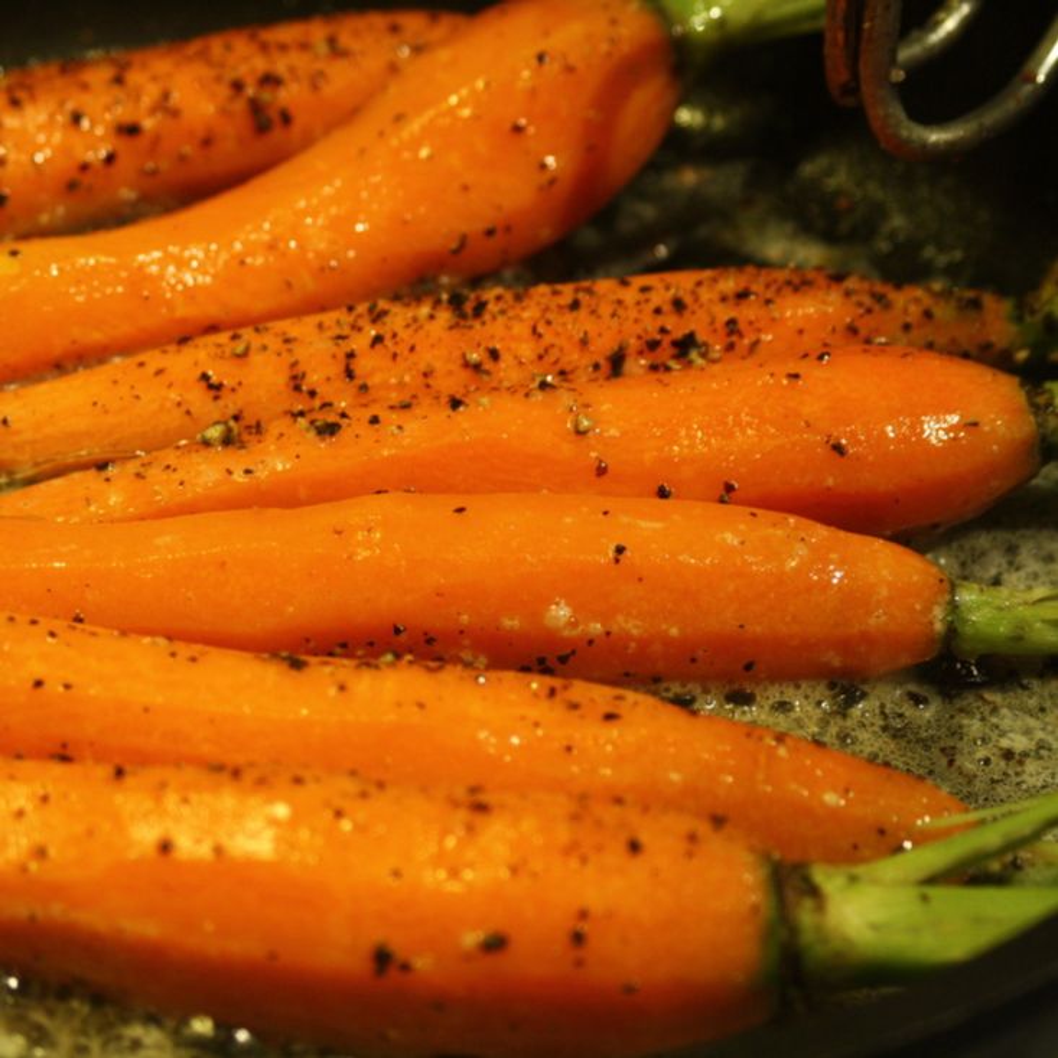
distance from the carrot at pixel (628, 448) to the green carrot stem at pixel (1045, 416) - 0.052 meters
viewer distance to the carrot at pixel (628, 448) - 0.246 meters
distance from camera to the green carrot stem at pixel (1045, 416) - 0.249 meters
